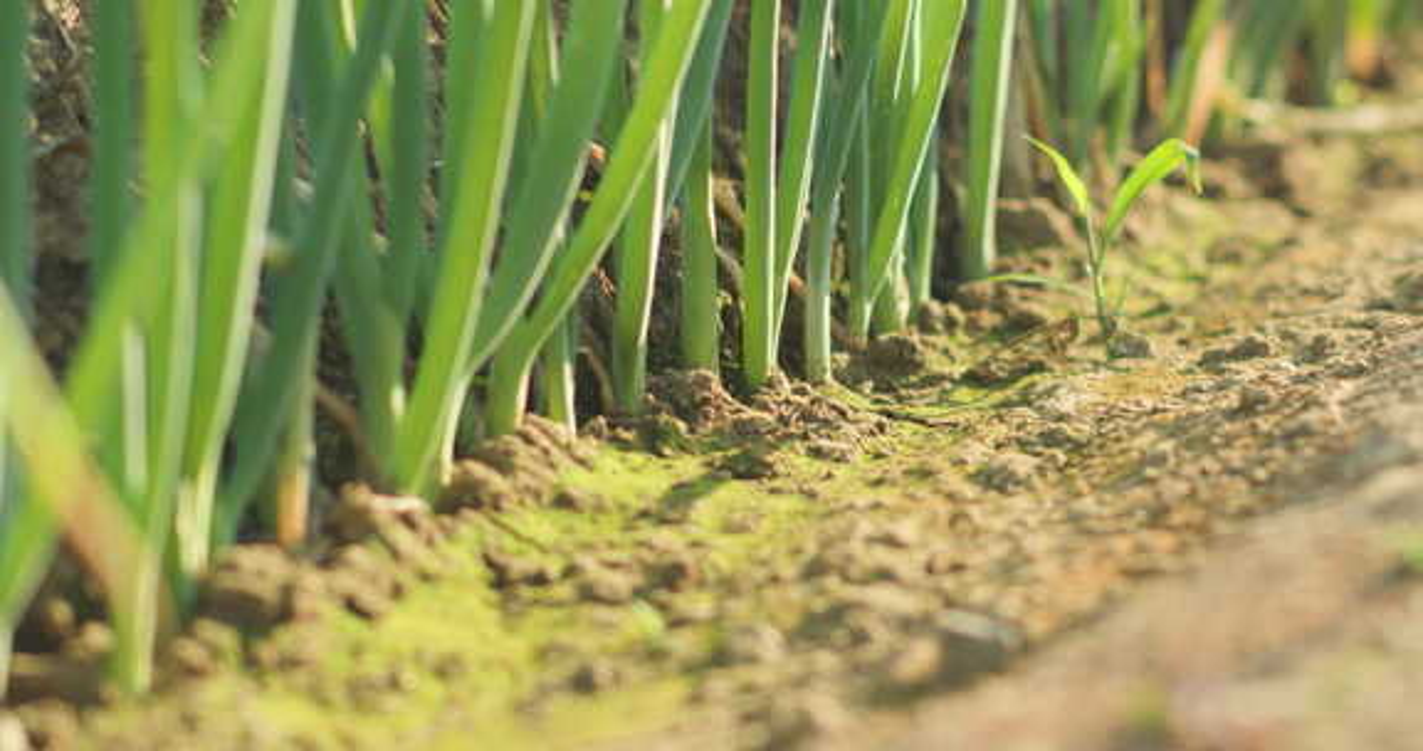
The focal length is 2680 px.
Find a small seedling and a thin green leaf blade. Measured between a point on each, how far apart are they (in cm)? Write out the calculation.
Small seedling: at (1117, 213), depth ~ 134.0 cm
Thin green leaf blade: at (1150, 179), depth ~ 132.1 cm
Offset in the image plane ~ 2.0 cm
Depth offset = 134.0 - 132.1 = 1.9 cm
Distance = sqrt(offset in the image plane**2 + depth offset**2) = sqrt(2.0**2 + 1.9**2) = 2.8 cm
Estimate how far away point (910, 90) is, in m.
1.297
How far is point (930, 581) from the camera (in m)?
1.061
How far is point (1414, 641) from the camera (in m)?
0.923
